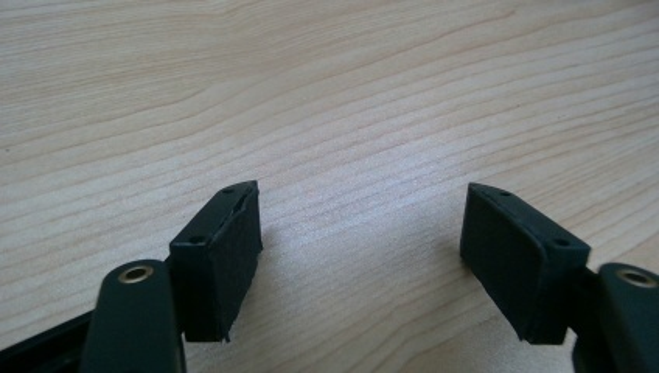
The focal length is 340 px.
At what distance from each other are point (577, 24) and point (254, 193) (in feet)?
0.607

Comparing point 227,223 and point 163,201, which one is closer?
point 227,223

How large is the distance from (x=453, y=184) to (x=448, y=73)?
0.185 feet

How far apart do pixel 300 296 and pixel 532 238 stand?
0.202 ft

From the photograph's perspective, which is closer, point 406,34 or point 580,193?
point 580,193

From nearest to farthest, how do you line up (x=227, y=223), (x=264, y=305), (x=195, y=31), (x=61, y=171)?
(x=227, y=223) < (x=264, y=305) < (x=61, y=171) < (x=195, y=31)

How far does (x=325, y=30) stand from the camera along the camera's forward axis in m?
0.159

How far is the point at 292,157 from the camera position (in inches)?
4.80

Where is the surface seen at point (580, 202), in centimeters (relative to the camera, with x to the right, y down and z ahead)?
(8.8, 0.6, 11.6)

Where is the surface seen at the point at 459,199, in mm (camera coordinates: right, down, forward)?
(45, 5, 115)

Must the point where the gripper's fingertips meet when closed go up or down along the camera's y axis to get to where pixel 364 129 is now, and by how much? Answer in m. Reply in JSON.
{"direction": "up", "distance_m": 0.028}

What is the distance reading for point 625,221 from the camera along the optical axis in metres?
0.113

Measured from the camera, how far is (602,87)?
144 millimetres

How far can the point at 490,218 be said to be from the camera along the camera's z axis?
7.9 centimetres

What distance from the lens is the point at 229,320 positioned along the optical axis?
0.066 metres

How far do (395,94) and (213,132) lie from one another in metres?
0.074

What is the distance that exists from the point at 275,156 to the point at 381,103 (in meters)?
0.049

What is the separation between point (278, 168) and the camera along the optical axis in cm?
11.9

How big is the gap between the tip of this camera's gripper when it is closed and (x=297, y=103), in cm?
5.1

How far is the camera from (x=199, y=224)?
66mm

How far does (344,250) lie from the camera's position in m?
0.105

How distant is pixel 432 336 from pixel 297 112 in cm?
9.1

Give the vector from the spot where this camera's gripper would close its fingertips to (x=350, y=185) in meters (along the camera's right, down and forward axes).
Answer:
(-0.003, -0.007, 0.004)

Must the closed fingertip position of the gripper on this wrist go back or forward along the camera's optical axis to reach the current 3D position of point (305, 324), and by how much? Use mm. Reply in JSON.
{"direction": "back", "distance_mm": 19}

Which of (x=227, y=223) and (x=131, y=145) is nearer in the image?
(x=227, y=223)

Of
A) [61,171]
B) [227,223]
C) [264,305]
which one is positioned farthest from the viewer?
[61,171]

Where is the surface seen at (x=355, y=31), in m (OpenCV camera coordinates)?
(0.013, -0.073, 0.159)
